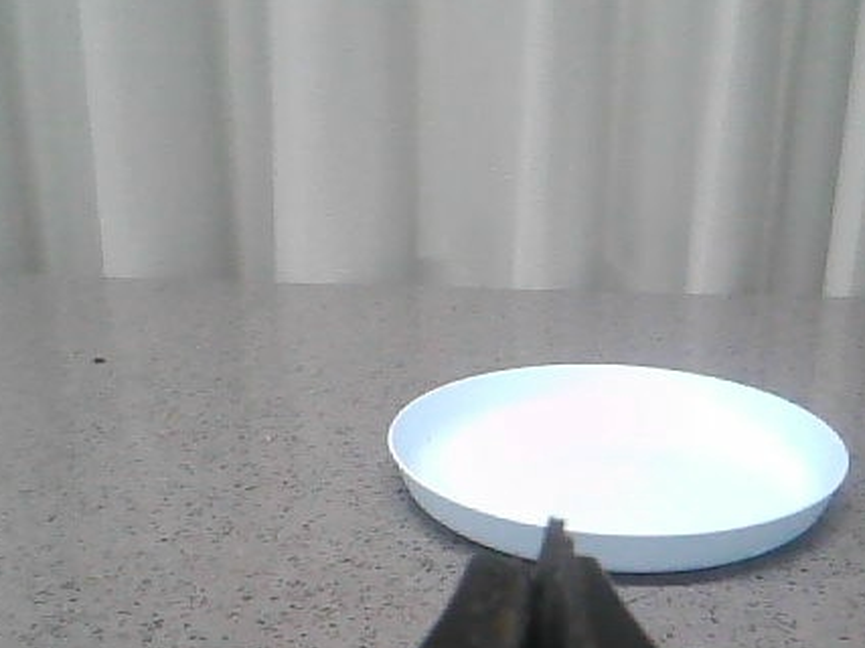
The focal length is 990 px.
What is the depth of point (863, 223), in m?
0.733
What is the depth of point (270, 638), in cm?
29.7
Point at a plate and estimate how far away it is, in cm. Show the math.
Location: (669, 470)
Edges: (389, 444), (836, 489)
Size in the image = √((836 - 389)² + (489 - 444)²) = 449 px
Actual size ≈ 17.5 cm
Distance = focal length × actual size / size in the image = 990 × 17.5 / 449 = 38.6 cm
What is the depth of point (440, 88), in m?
0.710
